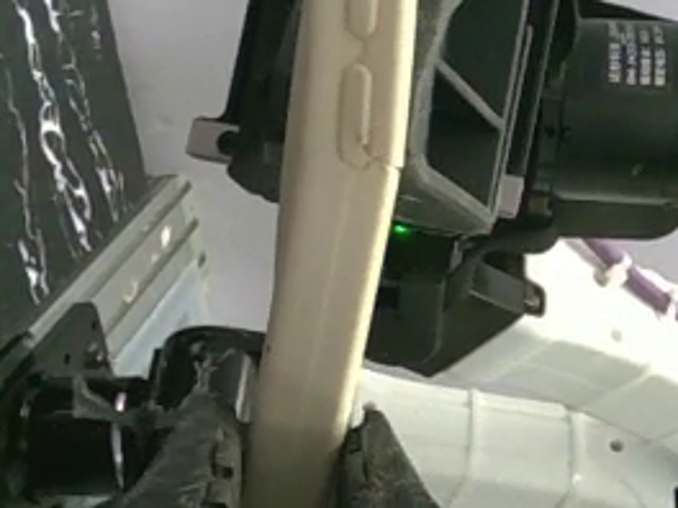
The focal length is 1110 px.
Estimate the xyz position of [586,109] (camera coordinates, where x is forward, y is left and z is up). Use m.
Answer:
(0.330, -0.073, 0.042)

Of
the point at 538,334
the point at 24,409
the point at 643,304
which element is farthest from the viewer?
the point at 24,409

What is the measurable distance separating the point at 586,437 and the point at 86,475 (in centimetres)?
24.3

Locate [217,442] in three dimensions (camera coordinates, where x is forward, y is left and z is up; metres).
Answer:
(0.120, 0.013, -0.020)

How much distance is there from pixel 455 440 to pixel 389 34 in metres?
0.414

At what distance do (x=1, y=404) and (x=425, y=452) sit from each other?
0.209 meters

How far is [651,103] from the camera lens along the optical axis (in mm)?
329

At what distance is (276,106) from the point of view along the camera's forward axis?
0.801ft

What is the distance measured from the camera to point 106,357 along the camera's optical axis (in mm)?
661

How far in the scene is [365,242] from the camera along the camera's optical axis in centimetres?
12.3

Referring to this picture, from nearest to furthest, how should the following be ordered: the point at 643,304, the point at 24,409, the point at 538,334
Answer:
1. the point at 538,334
2. the point at 643,304
3. the point at 24,409

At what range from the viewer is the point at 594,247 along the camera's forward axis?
43.0 cm

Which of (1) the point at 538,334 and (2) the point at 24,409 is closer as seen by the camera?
(1) the point at 538,334

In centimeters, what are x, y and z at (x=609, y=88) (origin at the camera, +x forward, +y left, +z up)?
(32.9, -7.9, 4.8)

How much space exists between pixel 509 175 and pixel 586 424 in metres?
0.288

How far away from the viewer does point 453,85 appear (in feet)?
0.723

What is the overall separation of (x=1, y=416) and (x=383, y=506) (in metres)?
0.473

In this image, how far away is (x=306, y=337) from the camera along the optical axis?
12.5cm

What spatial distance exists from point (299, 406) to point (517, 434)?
40.8 centimetres

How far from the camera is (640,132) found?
32.9 cm

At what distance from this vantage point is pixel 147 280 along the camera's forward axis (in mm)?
745
